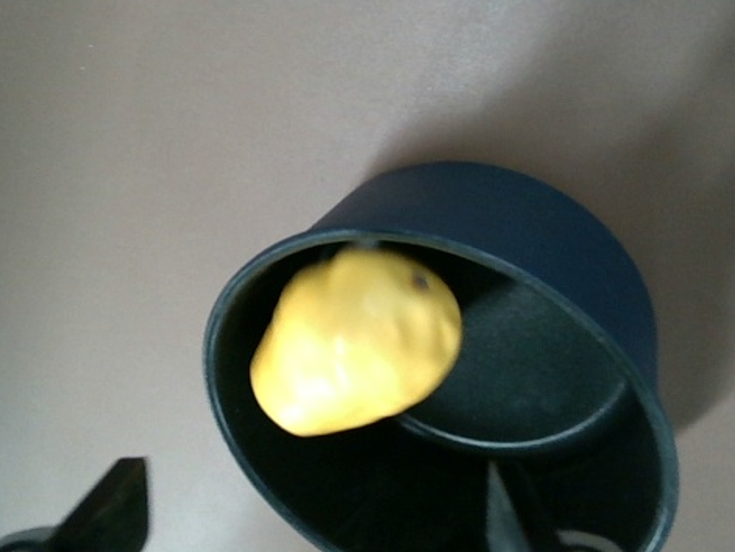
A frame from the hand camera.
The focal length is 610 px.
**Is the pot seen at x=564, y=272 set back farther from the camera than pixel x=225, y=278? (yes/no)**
no

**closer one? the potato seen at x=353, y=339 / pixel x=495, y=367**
the potato seen at x=353, y=339

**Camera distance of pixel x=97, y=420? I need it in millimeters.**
about 444 mm

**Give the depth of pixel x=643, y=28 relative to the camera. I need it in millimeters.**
about 201 mm

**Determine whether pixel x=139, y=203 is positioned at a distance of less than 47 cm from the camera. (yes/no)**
yes

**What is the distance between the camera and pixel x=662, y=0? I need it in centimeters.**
about 19.5 cm

